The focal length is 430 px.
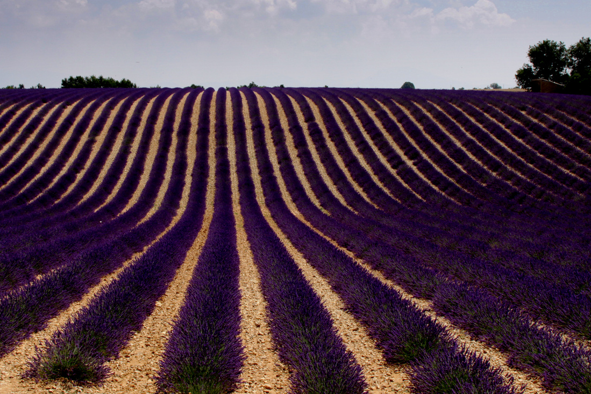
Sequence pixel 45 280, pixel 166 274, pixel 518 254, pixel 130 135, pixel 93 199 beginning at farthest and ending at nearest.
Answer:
pixel 130 135, pixel 93 199, pixel 518 254, pixel 166 274, pixel 45 280

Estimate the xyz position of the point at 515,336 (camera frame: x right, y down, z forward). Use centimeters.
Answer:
(240, 152, 496)

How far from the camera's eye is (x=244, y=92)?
122 feet

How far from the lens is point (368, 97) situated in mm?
33403

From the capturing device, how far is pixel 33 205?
16.5 metres

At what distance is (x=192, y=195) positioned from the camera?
66.4ft

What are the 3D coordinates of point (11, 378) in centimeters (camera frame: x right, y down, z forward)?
(-263, 167, 386)

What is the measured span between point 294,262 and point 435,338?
15.7 feet

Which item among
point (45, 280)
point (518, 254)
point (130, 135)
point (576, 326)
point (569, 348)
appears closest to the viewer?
point (569, 348)

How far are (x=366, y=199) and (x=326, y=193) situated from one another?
1920 millimetres

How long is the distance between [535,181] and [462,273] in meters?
14.0

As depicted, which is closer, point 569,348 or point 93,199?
point 569,348

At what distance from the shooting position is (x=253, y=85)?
54.0 meters

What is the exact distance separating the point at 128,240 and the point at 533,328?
887 cm

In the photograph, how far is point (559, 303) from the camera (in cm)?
588

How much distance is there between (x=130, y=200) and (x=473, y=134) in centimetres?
1875

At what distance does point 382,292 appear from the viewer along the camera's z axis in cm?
652

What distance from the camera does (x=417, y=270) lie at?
797 cm

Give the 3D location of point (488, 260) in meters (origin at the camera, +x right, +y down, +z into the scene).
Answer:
(3.82, 1.26, 8.96)

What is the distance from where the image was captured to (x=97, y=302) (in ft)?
18.3

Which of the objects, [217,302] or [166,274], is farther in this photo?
[166,274]

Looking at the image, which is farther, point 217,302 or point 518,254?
point 518,254

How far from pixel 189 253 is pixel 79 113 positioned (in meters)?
22.2
